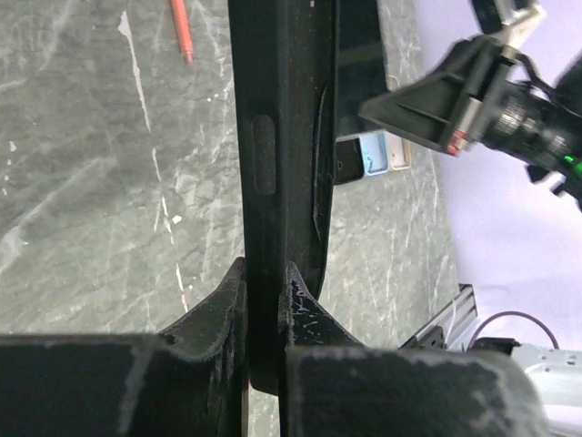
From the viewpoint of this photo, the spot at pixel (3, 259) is 24.5 centimeters away.
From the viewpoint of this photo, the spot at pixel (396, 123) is 35.8 centimeters away.
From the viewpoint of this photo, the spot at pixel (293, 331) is 8.1 centimeters away.
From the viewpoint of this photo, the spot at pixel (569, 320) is 72.3 centimeters away.
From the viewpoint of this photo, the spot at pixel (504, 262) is 77.9 centimeters away.
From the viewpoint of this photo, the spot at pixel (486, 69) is 33.4 centimeters away.
